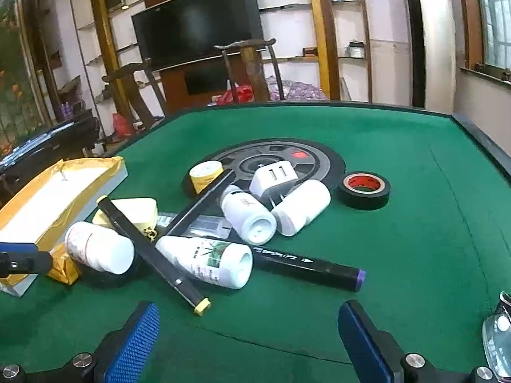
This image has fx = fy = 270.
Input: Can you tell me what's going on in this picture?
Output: A robot gripper reaches over a green-topped table holding a pile of white bottles, black markers, a roll of tape and other small items, with chairs and a television in the background.
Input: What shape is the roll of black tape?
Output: Round, like a ring
Input: Tell me the width of the object at (209, 259) in the real world. (in millimeters)
Output: 34 mm
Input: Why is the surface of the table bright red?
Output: The table's surface is actually green, not red.
